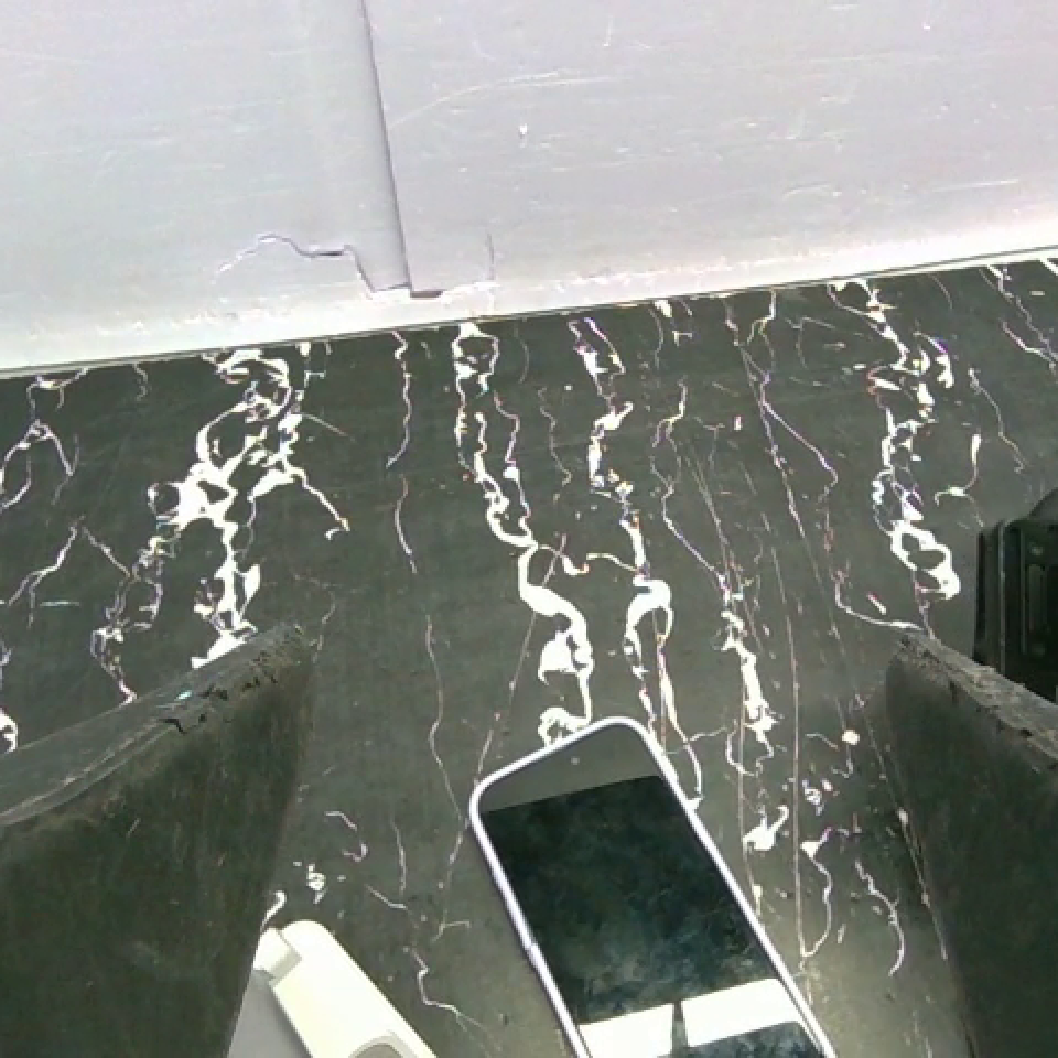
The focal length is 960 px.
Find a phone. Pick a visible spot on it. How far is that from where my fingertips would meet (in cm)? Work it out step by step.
Where the fingertips would meet: at (597, 652), depth ≈ 14.9 cm
Phone: at (653, 957), depth ≈ 32.8 cm
Forward = object depth − fingertip depth = 32.8 − 14.9 = 17.9 cm
Right of the fingertips ≈ 1.6 cm
Down from the fingertips ≈ 12.7 cm
Straight-line distance = √(forward² + right² + down²) = √(17.9² + 1.6² + 12.7²) = 22.0 cm
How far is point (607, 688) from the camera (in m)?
0.394
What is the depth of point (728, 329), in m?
0.507
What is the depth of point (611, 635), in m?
0.407
